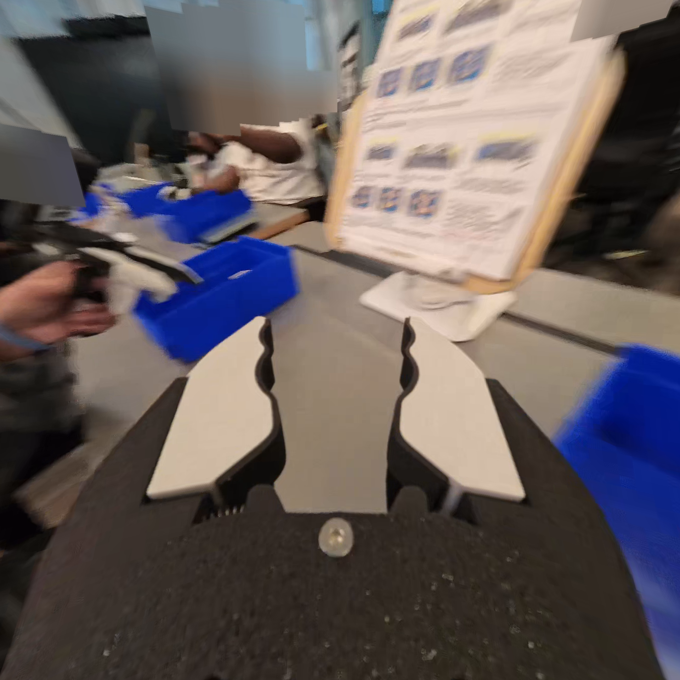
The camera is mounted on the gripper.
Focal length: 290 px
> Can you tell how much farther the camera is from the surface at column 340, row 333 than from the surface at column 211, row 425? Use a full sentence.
From the viewpoint, the surface at column 340, row 333 is farther than the surface at column 211, row 425 by approximately 42.8 centimeters.
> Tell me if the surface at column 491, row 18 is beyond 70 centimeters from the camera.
no
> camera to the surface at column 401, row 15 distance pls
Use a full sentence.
The distance between the lens and the surface at column 401, row 15 is 38.4 centimeters.
